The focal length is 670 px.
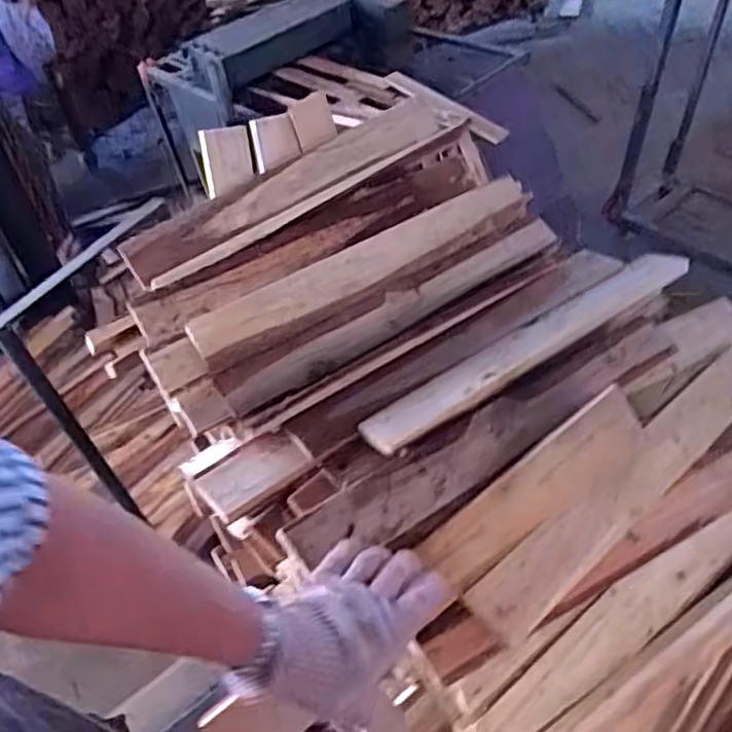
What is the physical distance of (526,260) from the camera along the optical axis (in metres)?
0.875

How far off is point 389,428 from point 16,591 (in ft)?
1.215

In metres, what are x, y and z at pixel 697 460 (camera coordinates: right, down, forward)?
(0.361, 0.102, 0.733)

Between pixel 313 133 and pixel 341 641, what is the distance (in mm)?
658

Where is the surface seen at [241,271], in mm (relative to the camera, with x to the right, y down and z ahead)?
(-153, -115, 822)

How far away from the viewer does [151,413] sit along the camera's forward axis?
223.4 centimetres

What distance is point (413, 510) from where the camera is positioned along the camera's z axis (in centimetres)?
62.4

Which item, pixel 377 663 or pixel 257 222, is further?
pixel 257 222

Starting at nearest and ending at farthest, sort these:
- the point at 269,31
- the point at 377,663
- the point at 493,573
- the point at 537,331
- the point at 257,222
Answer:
the point at 377,663, the point at 493,573, the point at 537,331, the point at 257,222, the point at 269,31

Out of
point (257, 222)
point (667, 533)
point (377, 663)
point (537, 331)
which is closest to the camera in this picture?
point (377, 663)

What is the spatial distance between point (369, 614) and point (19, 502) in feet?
0.855

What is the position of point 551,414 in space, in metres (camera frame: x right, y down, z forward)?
(0.195, 0.051, 0.708)

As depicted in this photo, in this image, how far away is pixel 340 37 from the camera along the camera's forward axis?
2.505 metres

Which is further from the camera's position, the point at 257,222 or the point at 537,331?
the point at 257,222

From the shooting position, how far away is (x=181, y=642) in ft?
1.327

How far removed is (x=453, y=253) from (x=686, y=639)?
506 millimetres

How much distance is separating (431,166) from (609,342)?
0.355 m

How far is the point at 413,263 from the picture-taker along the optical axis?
0.829 metres

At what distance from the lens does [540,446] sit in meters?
0.665

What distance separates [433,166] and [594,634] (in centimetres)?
62.2

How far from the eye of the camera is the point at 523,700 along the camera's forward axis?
0.660 meters

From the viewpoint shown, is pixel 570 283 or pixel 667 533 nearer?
pixel 667 533

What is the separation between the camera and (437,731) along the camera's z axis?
0.784 meters
